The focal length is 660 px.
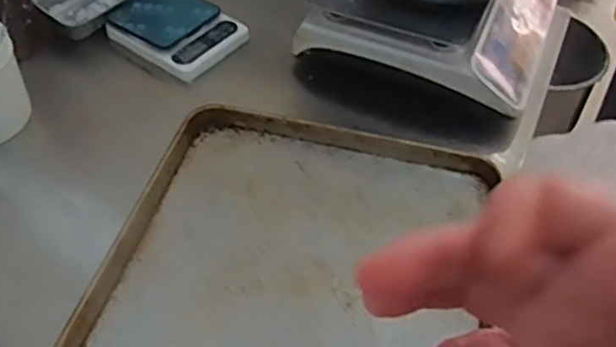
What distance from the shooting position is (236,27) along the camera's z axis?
0.980 metres

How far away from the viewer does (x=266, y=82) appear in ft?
3.230

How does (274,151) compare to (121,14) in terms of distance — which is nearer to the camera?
(274,151)

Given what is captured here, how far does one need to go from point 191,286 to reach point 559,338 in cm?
56.2

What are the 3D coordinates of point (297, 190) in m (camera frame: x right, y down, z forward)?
(-0.012, 0.019, 0.821)

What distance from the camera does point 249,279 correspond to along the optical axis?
0.742 metres

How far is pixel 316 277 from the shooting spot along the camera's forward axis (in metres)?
0.744

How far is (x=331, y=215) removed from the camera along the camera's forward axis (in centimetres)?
80.1

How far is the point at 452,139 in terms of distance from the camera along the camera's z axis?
93.0cm

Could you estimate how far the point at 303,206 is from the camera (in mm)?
809

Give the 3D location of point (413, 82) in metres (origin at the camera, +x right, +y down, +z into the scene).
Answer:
(0.147, -0.129, 0.907)

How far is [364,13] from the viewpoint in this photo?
877 millimetres

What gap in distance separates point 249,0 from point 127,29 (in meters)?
0.207

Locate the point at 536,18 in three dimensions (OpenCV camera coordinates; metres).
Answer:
(0.355, -0.241, 0.990)

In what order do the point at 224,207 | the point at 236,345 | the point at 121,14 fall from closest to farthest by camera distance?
1. the point at 236,345
2. the point at 224,207
3. the point at 121,14

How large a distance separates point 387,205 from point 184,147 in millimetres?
265

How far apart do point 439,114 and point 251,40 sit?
31.6 cm

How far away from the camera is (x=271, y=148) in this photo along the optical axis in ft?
2.829

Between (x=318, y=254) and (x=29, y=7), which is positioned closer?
(x=318, y=254)

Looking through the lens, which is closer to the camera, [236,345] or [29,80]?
[236,345]

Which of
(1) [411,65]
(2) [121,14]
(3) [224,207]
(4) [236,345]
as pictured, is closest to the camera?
(4) [236,345]

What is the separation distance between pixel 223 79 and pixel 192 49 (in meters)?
0.067

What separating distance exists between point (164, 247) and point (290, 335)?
17.4 cm
